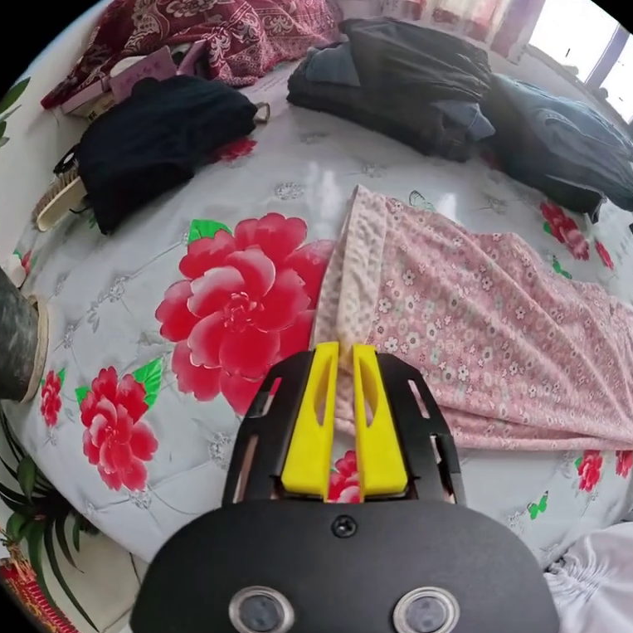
I want to know how far the spot at pixel (414, 351) is from the camera. Use a full sentence.
The spot at pixel (414, 351) lies at roughly 17.6 cm from the camera.
Check whether the distance from the camera to the spot at pixel (279, 241) is below 9.5 cm. Reply YES or NO.
NO.
7 cm: is the spot at pixel (519, 445) farther than that from the camera? Reply YES or NO.
YES.
What distance separates the spot at pixel (279, 241) from the spot at pixel (540, 453)? Use a full sentence.
The Euclidean distance from the spot at pixel (279, 241) to the spot at pixel (540, 453) measures 33.6 cm.
The spot at pixel (283, 176) vs the spot at pixel (196, 297): is the first one nearer the camera? Reply YES or NO.
NO.
What's the depth of the spot at pixel (540, 453) in this frame? Use a full sentence.
From where the picture was taken, the spot at pixel (540, 453) is about 13.4 cm away.
Depth to the spot at pixel (533, 371), please. Use a full sentence.
Seen from the camera, the spot at pixel (533, 371) lies at a depth of 16.3 cm.
The spot at pixel (414, 351) from the spot at pixel (196, 297), distance? Use a full sentence.
A straight line from the spot at pixel (414, 351) to the spot at pixel (196, 297) would be 19.7 cm long.
